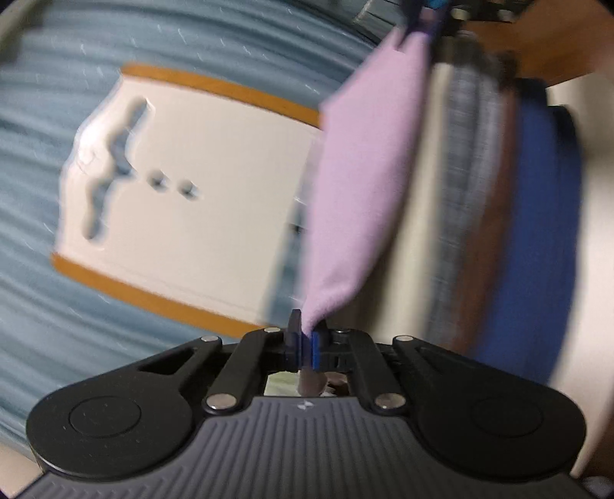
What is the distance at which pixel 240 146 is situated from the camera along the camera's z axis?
507 millimetres

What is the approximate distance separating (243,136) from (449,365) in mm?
530

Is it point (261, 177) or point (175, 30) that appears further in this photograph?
point (175, 30)

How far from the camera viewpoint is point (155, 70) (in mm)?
453

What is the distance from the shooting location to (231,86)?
0.498 meters

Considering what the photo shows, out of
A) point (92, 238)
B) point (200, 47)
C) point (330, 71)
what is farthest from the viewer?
point (330, 71)

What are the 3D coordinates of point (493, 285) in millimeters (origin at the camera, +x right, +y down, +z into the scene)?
(122, 22, 159)

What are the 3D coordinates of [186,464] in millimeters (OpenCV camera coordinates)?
(-23, 40, 39)

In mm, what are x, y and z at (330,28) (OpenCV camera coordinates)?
(147, -1401, 1392)

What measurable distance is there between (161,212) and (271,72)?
112.7 cm

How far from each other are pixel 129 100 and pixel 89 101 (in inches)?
36.52

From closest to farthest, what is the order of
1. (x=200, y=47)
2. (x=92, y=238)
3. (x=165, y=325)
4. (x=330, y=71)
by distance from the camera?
(x=92, y=238), (x=165, y=325), (x=200, y=47), (x=330, y=71)

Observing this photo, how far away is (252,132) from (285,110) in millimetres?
81

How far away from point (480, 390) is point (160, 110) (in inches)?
24.18

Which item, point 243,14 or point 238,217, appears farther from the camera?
point 243,14

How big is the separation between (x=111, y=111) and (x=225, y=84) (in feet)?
0.817

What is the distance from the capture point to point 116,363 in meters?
0.954

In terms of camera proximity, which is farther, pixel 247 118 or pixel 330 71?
pixel 330 71

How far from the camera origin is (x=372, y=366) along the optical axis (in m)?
0.076

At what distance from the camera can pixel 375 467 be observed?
0.133ft

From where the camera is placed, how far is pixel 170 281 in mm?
478

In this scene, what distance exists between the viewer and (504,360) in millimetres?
137

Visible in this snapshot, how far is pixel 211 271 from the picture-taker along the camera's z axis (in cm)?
49.6
